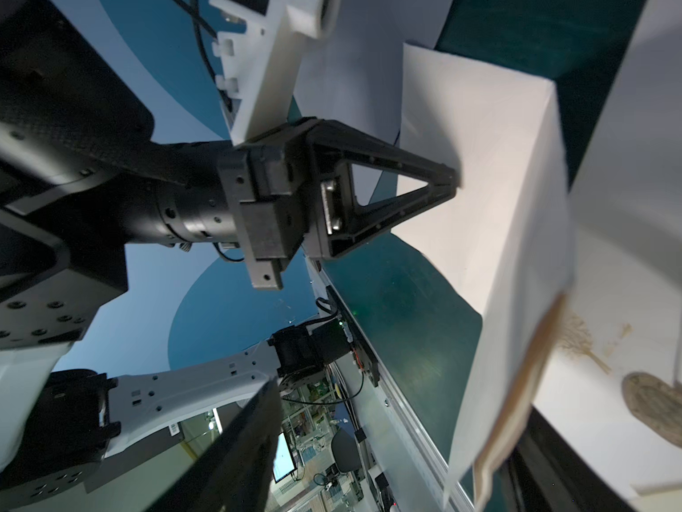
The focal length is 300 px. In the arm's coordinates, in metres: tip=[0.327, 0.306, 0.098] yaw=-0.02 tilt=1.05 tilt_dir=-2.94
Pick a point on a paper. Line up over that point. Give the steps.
Paper: pixel (483, 166)
Going straight down, the gripper lands at: (556, 290)
Gap right in the image: about -0.052 m
Gap up in the image: about 0.033 m
Image right, in the arm's axes = (cos(yaw), sin(yaw)) = (cos(-0.02), sin(-0.02)) = (1.000, -0.020)
Image up, in the arm's axes = (-sin(yaw), cos(yaw)) = (0.020, 1.000)
Move = gap right * image right + gap up * image up = -0.052 * (1.000, -0.020) + 0.033 * (0.020, 1.000) = (-0.051, 0.034) m
New position = tip + move = (0.327, 0.306) + (-0.051, 0.034) = (0.276, 0.340) m
Length of the move = sqrt((-0.051)^2 + 0.034^2) = 0.061 m
Lined up before moving (within 0.02 m)? 0.061 >= 0.02, so no
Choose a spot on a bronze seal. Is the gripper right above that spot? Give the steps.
Bronze seal: pixel (667, 411)
Going straight down, the gripper lands at: (556, 290)
Gap right in the image: about 0.047 m
Gap up in the image: about -0.013 m
Image right, in the arm's axes = (cos(yaw), sin(yaw)) = (cos(-0.02), sin(-0.02)) = (1.000, -0.020)
Image up, in the arm's axes = (-sin(yaw), cos(yaw)) = (0.020, 1.000)
Move = gap right * image right + gap up * image up = 0.047 * (1.000, -0.020) + (-0.013) * (0.020, 1.000) = (0.047, -0.014) m
New position = tip + move = (0.327, 0.306) + (0.047, -0.014) = (0.374, 0.292) m
Length of the move = sqrt(0.047^2 + (-0.014)^2) = 0.049 m
Lined up (within 0.02 m)? 0.049 >= 0.02, so no
